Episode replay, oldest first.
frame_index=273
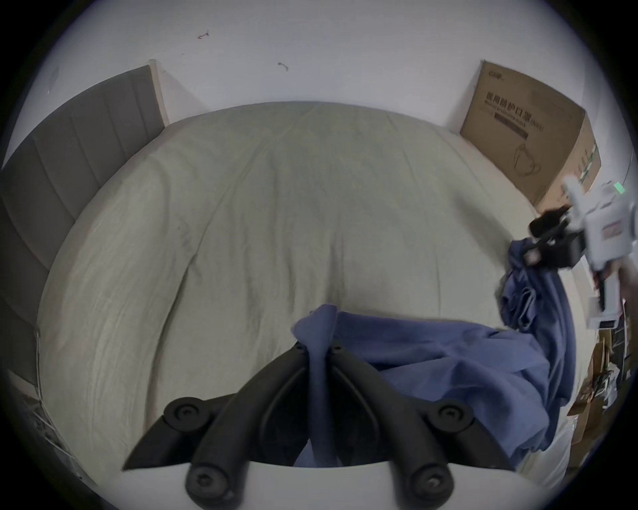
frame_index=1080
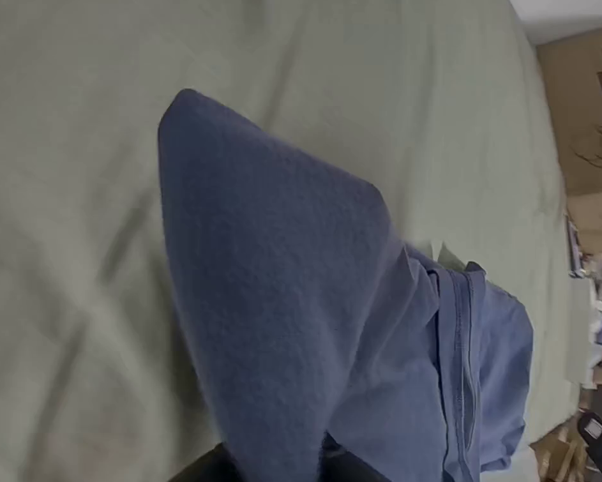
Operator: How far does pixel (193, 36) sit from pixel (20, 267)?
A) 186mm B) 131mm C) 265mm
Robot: B)
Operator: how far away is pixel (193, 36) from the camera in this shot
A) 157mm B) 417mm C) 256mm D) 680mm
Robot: A)
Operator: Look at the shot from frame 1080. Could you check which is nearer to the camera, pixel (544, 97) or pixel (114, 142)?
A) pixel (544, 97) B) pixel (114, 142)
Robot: B)
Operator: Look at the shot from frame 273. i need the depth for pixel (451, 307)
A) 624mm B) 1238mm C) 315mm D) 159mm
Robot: D)
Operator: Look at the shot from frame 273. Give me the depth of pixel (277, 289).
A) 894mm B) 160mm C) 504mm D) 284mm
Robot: B)
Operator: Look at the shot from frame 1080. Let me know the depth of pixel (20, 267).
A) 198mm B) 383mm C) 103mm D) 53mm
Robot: C)
